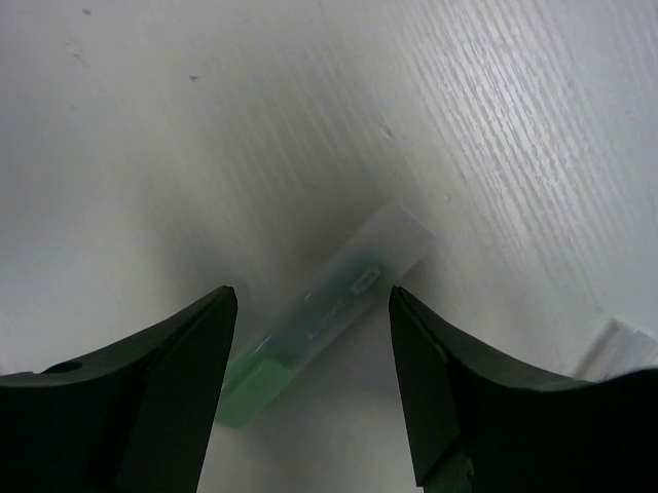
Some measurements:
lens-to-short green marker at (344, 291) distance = 154 mm
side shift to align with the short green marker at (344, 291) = 12 mm to the right
